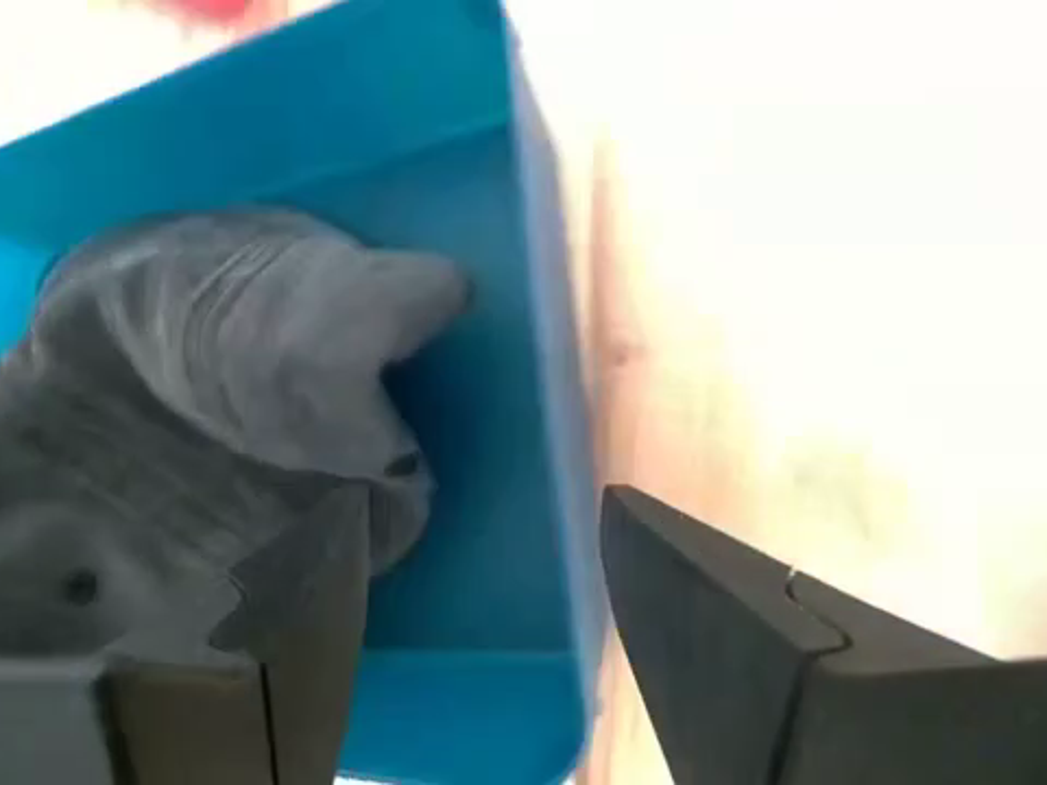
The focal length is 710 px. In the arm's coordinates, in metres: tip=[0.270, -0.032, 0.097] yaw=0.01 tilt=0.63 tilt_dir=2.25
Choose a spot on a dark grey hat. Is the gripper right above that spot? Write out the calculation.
Dark grey hat: pixel (193, 426)
Going straight down, the gripper lands at: (572, 512)
Offset right in the image ≈ -0.093 m
Offset up in the image ≈ 0.022 m
Image right, in the arm's axes = (cos(yaw), sin(yaw)) = (cos(0.01), sin(0.01)) = (1.000, 0.010)
Image up, in the arm's axes = (-sin(yaw), cos(yaw)) = (-0.010, 1.000)
Move = offset right * image right + offset up * image up = -0.093 * (1.000, 0.010) + 0.022 * (-0.010, 1.000) = (-0.093, 0.021) m
Goal = tip + move = (0.270, -0.032) + (-0.093, 0.021) = (0.177, -0.011) m
Length of the move = sqrt((-0.093)^2 + 0.021^2) = 0.095 m
Lined up (within 0.02 m)? 0.095 >= 0.02, so no
